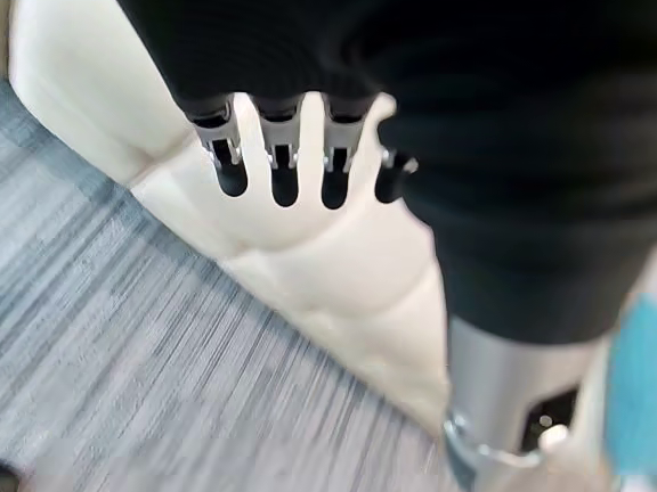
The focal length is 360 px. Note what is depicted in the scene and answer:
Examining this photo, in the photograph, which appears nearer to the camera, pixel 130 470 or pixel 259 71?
pixel 259 71

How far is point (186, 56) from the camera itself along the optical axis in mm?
76

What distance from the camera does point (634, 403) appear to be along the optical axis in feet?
2.52

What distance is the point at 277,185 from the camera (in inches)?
7.81

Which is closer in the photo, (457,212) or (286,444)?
(457,212)

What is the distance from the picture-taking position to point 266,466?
796 millimetres

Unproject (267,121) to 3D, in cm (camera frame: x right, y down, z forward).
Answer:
(-2.4, -5.0, 14.5)

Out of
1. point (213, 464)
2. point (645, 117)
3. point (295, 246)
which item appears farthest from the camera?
point (213, 464)

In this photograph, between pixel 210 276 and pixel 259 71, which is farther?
pixel 210 276

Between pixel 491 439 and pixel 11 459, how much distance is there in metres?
0.70

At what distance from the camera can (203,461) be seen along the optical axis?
2.269 feet

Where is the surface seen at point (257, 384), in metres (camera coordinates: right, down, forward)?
(-0.155, 0.303, 0.772)

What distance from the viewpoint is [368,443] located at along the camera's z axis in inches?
42.43

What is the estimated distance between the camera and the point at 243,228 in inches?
21.00

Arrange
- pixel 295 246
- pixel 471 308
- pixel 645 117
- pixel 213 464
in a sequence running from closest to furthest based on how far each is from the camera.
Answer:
pixel 645 117 < pixel 471 308 < pixel 295 246 < pixel 213 464

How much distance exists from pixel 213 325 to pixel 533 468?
69.4 centimetres

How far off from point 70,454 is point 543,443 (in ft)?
2.33

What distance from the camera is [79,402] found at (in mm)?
564

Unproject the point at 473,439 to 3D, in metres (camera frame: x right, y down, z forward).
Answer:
(0.035, 0.046, 0.084)

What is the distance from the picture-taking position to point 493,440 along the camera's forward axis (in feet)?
0.27

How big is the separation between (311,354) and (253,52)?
0.86 metres

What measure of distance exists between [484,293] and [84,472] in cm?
73.7

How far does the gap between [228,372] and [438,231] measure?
746 mm
